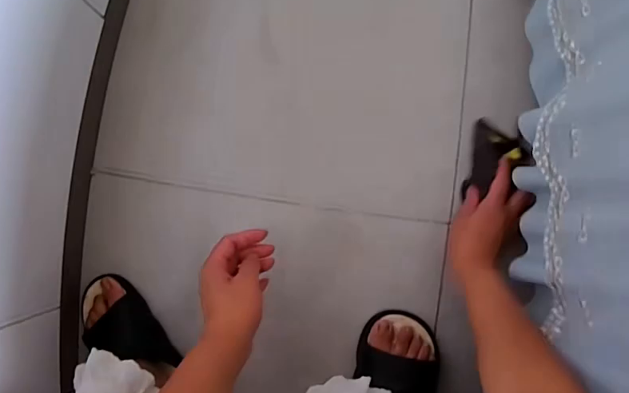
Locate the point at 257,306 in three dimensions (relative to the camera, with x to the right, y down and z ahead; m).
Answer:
(-0.055, 0.104, 0.458)

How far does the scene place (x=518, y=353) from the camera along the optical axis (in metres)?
0.374

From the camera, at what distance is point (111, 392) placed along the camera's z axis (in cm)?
41.3

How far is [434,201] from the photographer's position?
2.105 ft

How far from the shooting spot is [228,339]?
16.08 inches

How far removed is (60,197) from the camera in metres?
0.527

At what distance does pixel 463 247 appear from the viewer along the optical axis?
0.544 m

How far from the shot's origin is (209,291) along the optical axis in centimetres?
45.4

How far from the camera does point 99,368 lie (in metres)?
0.433

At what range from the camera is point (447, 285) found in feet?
2.011
